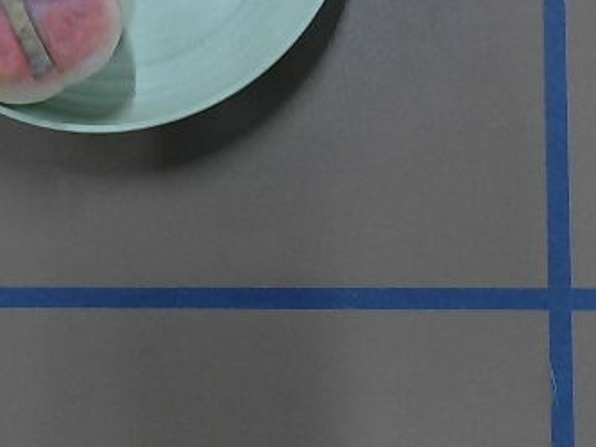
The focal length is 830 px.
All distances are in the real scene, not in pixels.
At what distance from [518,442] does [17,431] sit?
0.777ft

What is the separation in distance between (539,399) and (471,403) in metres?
0.03

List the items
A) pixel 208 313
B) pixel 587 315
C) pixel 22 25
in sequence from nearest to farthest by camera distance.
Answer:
1. pixel 22 25
2. pixel 587 315
3. pixel 208 313

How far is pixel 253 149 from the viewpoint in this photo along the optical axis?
38.9cm

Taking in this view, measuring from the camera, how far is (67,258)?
40.0 cm

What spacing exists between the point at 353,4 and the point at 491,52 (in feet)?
0.22

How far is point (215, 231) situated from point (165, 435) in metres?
0.10

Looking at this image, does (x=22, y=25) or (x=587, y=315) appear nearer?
(x=22, y=25)

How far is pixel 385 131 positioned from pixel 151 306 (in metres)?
0.14

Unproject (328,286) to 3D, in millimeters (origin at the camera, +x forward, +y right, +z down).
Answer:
(381, 14, 29)

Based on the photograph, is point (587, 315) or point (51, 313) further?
point (51, 313)

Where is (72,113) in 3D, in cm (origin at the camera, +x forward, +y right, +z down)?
(38.4, -10.5, -5.1)

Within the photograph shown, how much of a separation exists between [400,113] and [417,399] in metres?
0.13

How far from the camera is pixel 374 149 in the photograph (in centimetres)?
38.1

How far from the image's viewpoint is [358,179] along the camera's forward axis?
0.38m

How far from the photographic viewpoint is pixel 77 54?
0.35 m

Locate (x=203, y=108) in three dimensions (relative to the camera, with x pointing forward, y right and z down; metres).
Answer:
(0.371, -0.043, -0.052)

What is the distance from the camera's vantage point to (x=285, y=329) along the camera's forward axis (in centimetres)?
38.3

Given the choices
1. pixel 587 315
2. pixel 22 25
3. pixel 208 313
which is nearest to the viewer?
pixel 22 25

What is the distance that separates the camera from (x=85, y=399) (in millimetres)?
395

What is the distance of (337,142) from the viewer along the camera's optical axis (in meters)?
0.38

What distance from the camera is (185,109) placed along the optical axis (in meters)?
0.37
